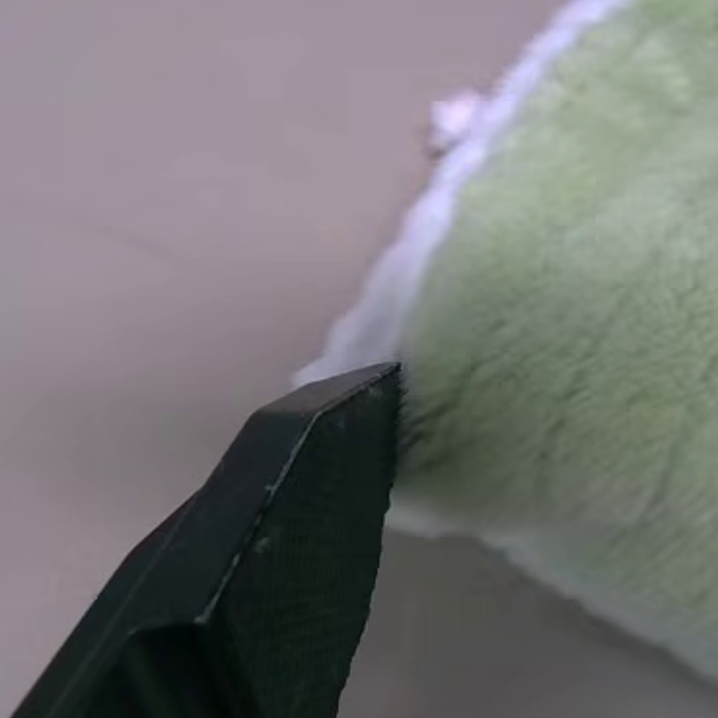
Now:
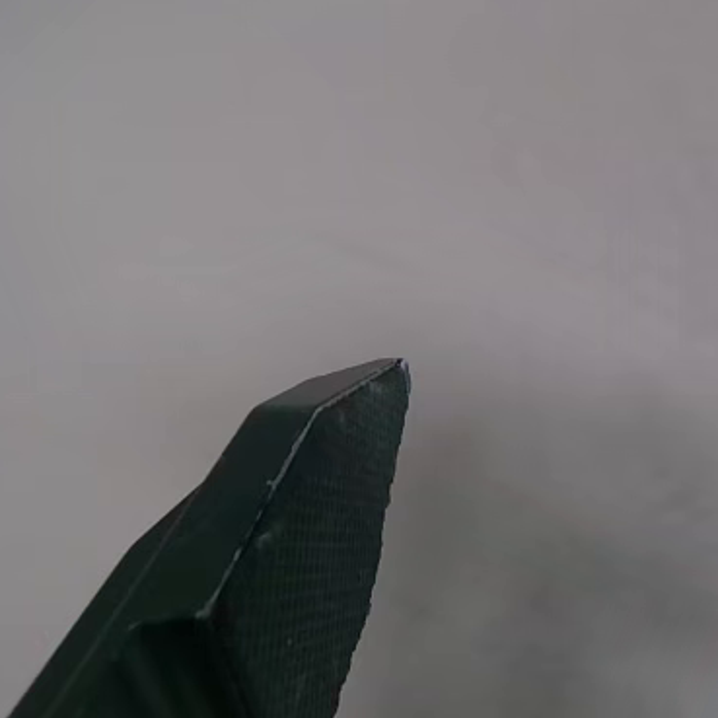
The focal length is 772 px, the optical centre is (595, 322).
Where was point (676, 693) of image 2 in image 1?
out of view
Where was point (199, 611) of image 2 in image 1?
on the gripper
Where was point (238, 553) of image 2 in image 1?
on the gripper
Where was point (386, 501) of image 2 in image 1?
on the gripper
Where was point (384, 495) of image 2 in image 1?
on the gripper
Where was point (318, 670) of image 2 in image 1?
on the gripper
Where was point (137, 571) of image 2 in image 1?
on the gripper
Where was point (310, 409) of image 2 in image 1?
on the gripper
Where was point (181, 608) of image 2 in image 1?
on the gripper
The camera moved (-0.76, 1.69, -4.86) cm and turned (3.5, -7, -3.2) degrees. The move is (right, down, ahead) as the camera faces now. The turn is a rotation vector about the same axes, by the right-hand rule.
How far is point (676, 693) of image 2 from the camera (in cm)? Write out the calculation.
In image 1: out of view, so can't triangulate
Estimated depth ≈ 13.1 cm
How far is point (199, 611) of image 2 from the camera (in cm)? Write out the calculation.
In image 1: it moves with the camera, so can't triangulate
Estimated depth ≈ 5.6 cm
